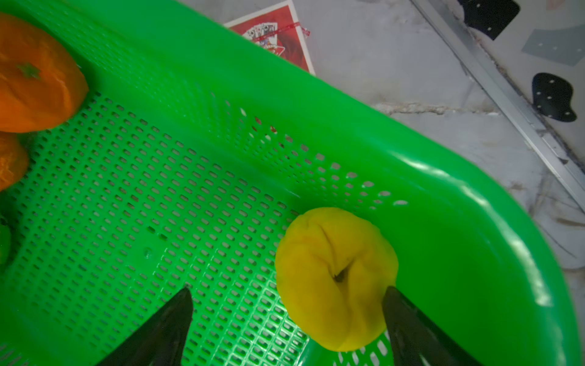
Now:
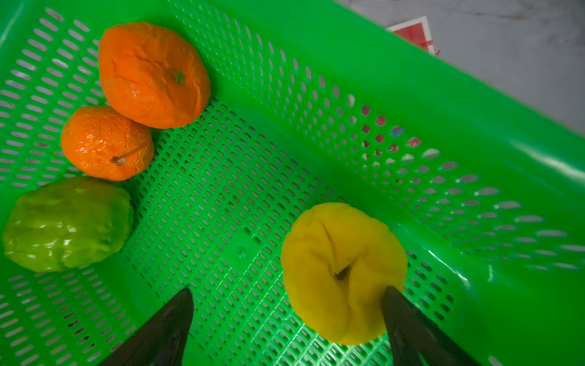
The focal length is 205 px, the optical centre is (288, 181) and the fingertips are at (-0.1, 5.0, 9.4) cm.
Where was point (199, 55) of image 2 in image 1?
[62, 44]
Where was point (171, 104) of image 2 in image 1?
[21, 104]
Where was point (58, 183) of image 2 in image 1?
out of view
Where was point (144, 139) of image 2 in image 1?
[4, 144]
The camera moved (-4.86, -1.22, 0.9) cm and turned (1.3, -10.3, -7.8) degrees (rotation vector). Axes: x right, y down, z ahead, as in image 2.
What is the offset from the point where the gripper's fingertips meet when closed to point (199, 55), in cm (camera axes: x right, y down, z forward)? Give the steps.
Same point in image 1: (62, 44)
Lens distortion: small
Corrected for the turn = (62, 44) rotated by (-1.3, 10.3, 7.8) degrees = (149, 48)
Disparity in x = 149 - 199 = -50 px
Pixels from centre = 149 - 288 = -139 px
Depth = (focal length * move right - pixels from centre * move ahead) / disparity = (205 * (-4.86) - (-139) * 0.9) / (-50) = (-996.3 - (-125.1)) / (-50) = -871.2 / (-50) = 17.4 cm
Right of the camera ~ -7.6 cm
Down from the camera ~ -10.0 cm
From the fingertips = (right, down, depth) - fingertips = (-7.6, -10.0, 17.4) - (-0.1, 5.0, 9.4) = (-7.5, -15.0, 8.0) cm
Would closing now pinch that exact spot? no
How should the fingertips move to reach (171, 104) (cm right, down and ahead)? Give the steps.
Same point in image 1: (21, 104)
Lens distortion: small
Corrected for the turn = (21, 104) rotated by (-1.3, 10.3, 7.8) degrees = (113, 95)
Disparity in x = 113 - 171 = -58 px
Pixels from centre = 113 - 288 = -175 px
Depth = (focal length * move right - pixels from centre * move ahead) / disparity = (205 * (-4.86) - (-175) * 0.9) / (-58) = (-996.3 - (-157.5)) / (-58) = -838.8 / (-58) = 14.5 cm
Right of the camera ~ -8.3 cm
Down from the camera ~ -5.1 cm
From the fingertips = (right, down, depth) - fingertips = (-8.3, -5.1, 14.5) - (-0.1, 5.0, 9.4) = (-8.2, -10.1, 5.1) cm
Would closing now pinch that exact spot? no
